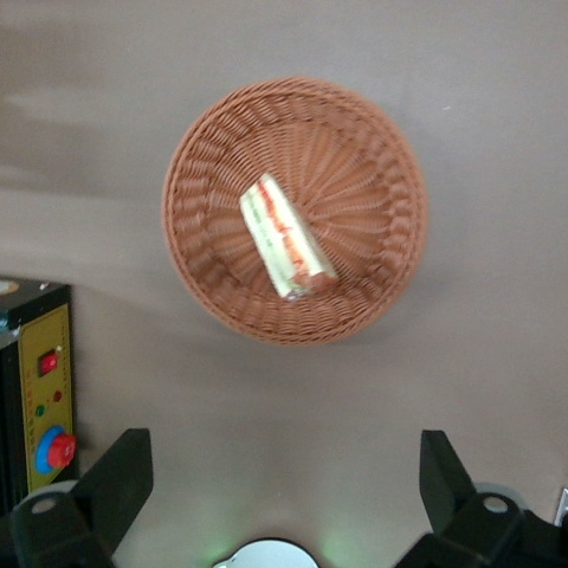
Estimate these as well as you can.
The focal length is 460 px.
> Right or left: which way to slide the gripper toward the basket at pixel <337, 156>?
Right.
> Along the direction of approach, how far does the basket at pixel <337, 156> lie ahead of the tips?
39.0 cm.
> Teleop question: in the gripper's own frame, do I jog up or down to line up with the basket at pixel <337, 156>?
Up.
